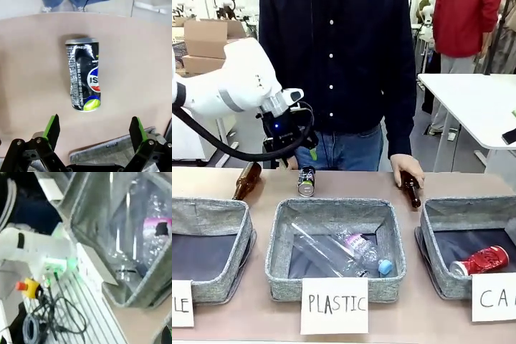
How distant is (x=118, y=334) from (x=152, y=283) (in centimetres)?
31.5

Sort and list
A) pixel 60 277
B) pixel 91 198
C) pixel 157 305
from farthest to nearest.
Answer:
pixel 60 277 > pixel 91 198 > pixel 157 305

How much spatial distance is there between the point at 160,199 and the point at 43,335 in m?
0.600

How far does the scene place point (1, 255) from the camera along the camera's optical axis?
89.4 centimetres

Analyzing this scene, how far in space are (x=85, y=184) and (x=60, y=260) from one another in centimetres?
43.1

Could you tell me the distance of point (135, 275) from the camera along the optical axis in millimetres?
516

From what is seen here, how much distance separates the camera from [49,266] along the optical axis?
0.982 m

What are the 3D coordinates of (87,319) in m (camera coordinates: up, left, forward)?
(-0.183, -0.004, 0.822)

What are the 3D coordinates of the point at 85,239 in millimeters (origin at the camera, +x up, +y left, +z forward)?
(40, 1, 620)

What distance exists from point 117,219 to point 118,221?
0.010 meters

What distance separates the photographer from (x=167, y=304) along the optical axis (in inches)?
19.10

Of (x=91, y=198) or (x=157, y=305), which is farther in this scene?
(x=91, y=198)

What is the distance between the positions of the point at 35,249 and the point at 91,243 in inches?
14.72

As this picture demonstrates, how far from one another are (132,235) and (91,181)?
0.502 ft

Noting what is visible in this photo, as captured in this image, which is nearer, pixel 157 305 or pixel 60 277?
pixel 157 305

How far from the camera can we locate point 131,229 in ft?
1.788

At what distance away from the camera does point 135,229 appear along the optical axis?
53.3 centimetres

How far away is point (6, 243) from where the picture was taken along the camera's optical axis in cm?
87.8

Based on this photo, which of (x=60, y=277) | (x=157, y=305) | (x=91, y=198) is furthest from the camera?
(x=60, y=277)

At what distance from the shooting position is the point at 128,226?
552mm

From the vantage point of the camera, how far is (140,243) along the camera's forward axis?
51.6 centimetres

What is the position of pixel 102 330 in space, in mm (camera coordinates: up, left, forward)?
(-199, -47, 757)
